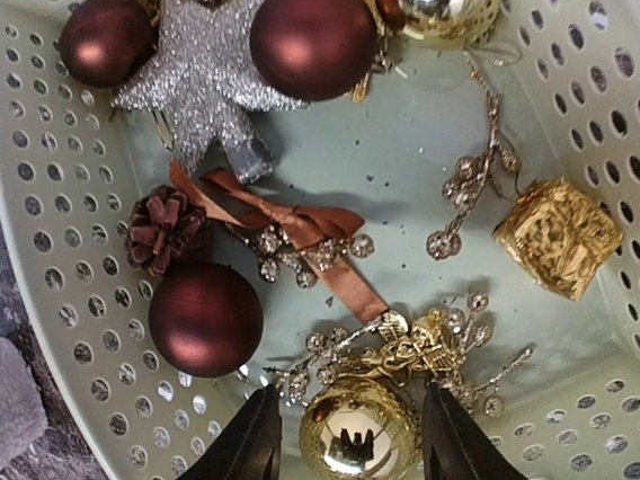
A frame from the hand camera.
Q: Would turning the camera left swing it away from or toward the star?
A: toward
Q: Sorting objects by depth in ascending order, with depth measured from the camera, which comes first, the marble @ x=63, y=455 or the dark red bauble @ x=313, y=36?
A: the dark red bauble
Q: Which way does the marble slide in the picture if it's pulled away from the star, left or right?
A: left
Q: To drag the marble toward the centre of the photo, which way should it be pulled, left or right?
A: right
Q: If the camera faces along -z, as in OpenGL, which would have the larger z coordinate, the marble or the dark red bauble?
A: the dark red bauble
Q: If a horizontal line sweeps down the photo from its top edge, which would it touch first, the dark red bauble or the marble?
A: the dark red bauble
